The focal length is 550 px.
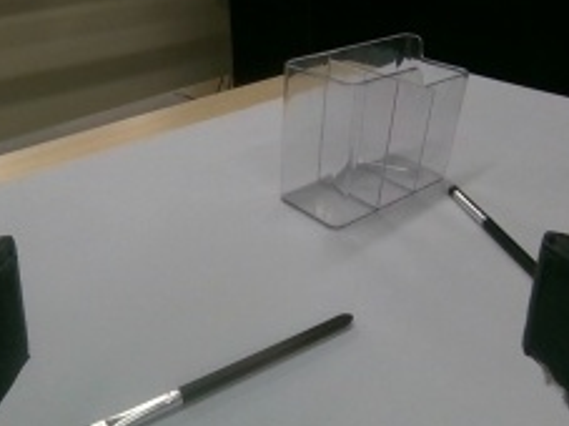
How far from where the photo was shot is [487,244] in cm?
36.6

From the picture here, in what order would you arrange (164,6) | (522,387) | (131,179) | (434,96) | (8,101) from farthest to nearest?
(164,6) > (8,101) > (131,179) > (434,96) > (522,387)

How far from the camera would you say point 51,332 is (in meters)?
0.27

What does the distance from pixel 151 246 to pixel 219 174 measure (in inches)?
4.31

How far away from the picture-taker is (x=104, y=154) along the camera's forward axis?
45.5 centimetres

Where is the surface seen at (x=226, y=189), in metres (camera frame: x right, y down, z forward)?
(-0.045, -0.018, 0.412)

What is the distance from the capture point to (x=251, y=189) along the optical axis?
0.41 meters

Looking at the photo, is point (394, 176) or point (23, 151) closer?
point (394, 176)

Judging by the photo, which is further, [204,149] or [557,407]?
[204,149]

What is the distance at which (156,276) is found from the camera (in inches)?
12.43

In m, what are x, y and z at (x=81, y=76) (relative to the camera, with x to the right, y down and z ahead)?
(-0.597, -0.402, 1.543)

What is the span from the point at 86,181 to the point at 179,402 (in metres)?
0.23

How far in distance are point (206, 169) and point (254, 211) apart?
77 millimetres

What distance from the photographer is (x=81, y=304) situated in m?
0.29

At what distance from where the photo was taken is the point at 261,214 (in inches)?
15.10

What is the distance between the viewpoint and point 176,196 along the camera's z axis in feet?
1.30

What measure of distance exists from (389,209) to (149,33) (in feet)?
4.80

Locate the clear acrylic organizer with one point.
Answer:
(372, 126)
